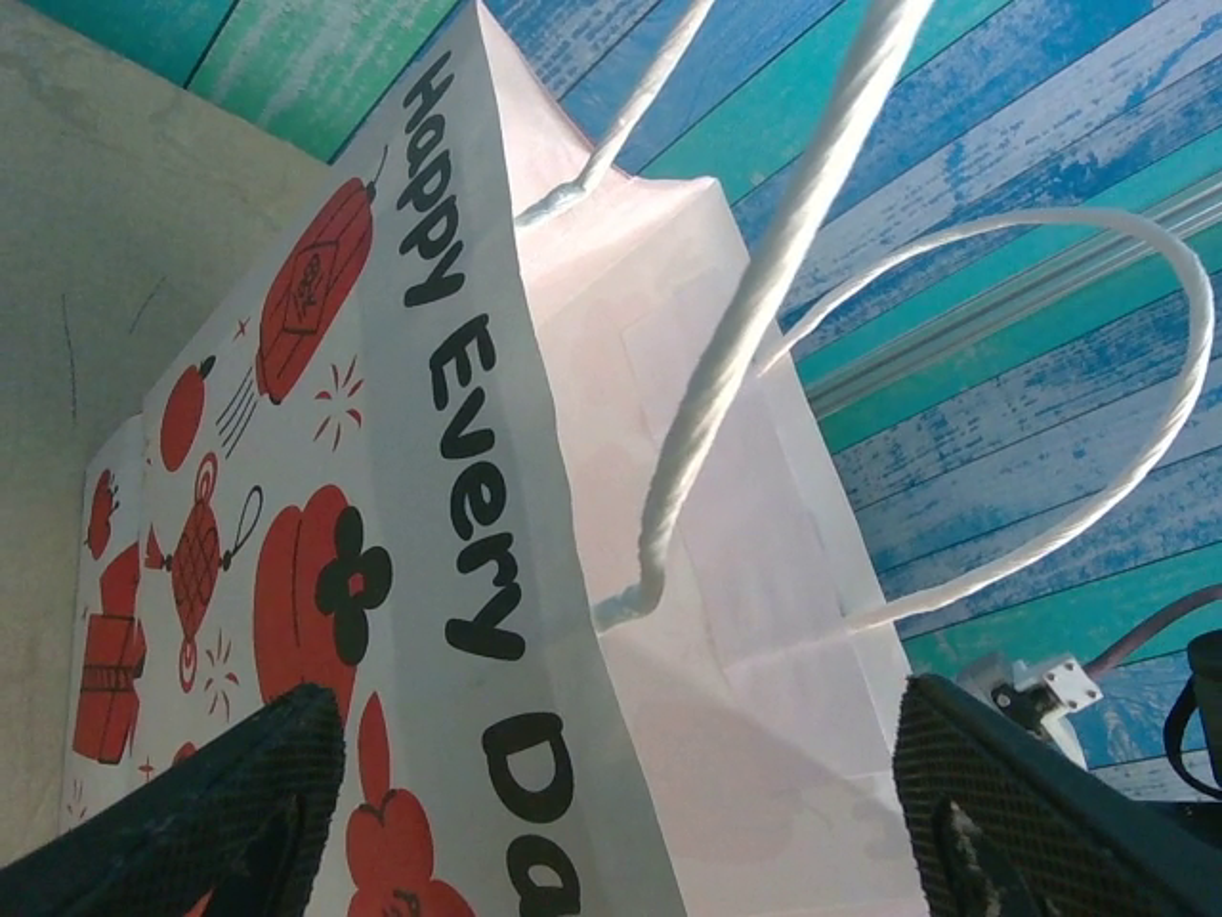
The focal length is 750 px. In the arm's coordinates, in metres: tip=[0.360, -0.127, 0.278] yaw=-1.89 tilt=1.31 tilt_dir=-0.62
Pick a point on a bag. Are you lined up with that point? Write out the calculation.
Bag: at (358, 511)
Spot straight below the gripper: (493, 762)
Error right in the image ≈ -0.015 m
Error up in the image ≈ 0.055 m
Image right, in the arm's axes = (cos(yaw), sin(yaw)) = (cos(-1.89), sin(-1.89)) = (-0.314, -0.949)
Image up, in the arm's axes = (-sin(yaw), cos(yaw)) = (0.949, -0.314)
Move = error right × image right + error up × image up = -0.015 × (-0.314, -0.949) + 0.055 × (0.949, -0.314) = (0.057, -0.003) m
Target = tip + move = (0.360, -0.127) + (0.057, -0.003) = (0.417, -0.130) m
Length of the move = √(0.057² + (-0.003)²) = 0.057 m
Lined up (within 0.02 m)? 0.057 ≥ 0.02, so no
